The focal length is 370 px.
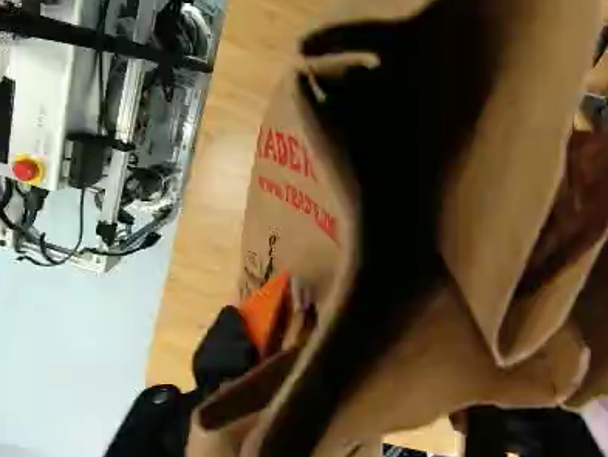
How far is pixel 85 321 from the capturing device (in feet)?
4.18

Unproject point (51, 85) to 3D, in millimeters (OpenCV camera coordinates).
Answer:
(-344, -197, 561)

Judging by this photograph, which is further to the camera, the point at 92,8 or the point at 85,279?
the point at 85,279

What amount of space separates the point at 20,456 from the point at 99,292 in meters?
0.81

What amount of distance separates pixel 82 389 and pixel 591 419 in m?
1.50

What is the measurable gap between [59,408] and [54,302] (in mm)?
428

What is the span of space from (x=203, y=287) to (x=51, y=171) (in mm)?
342

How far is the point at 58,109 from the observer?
22.39 inches

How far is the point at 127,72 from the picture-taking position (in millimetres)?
644

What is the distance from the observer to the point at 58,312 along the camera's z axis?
4.158 feet

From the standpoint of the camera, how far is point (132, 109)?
26.36 inches

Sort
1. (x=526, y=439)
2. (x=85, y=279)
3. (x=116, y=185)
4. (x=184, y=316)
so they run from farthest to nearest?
(x=85, y=279)
(x=116, y=185)
(x=184, y=316)
(x=526, y=439)

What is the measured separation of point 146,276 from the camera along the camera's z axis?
1.21m

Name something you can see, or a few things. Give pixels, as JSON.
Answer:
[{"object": "bag", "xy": [529, 45]}]

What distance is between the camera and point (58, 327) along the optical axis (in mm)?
1287

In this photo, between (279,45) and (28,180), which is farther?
(28,180)

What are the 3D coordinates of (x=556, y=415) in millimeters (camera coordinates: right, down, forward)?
(77, 58, 103)

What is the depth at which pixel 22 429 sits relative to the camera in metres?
1.45
